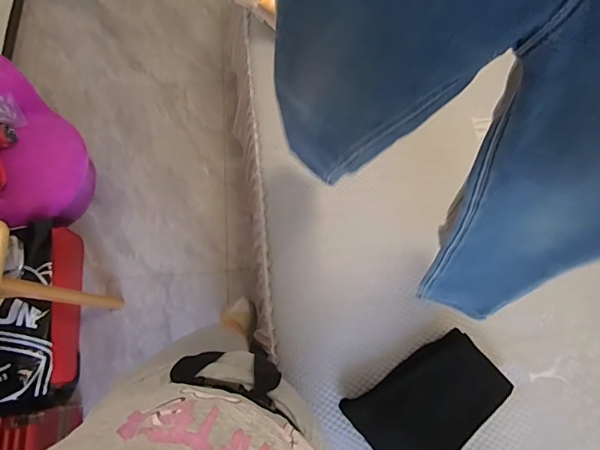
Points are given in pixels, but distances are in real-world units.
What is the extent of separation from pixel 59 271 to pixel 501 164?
3.872ft

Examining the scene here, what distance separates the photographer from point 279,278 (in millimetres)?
949

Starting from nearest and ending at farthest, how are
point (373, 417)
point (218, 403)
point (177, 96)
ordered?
point (218, 403), point (373, 417), point (177, 96)

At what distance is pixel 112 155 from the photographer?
4.880 feet

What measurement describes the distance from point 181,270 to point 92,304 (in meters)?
0.285

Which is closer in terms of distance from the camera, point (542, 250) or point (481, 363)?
point (542, 250)

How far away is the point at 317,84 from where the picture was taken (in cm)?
47.5

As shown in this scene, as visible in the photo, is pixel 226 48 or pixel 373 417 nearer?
pixel 373 417

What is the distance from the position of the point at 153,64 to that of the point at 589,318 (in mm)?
1660

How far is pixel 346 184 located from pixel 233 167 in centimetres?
71.5

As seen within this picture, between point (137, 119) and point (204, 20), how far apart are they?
54.8 cm

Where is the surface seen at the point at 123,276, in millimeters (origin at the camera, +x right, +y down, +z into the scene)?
(-592, 166, 1428)

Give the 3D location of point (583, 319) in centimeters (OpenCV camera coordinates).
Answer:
(58.7, 19.0, 92.9)

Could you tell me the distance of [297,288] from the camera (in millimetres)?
930

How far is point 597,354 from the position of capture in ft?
3.002

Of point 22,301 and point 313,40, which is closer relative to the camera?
point 313,40

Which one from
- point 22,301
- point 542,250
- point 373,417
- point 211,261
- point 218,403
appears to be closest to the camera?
point 218,403

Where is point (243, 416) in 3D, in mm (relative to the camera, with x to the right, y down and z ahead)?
(-35, 115, 271)

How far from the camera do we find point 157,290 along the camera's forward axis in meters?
1.430

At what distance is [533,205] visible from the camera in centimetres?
45.3

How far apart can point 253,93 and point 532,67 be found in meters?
0.889

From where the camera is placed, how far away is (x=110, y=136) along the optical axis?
1494 millimetres

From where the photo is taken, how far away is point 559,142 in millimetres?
340
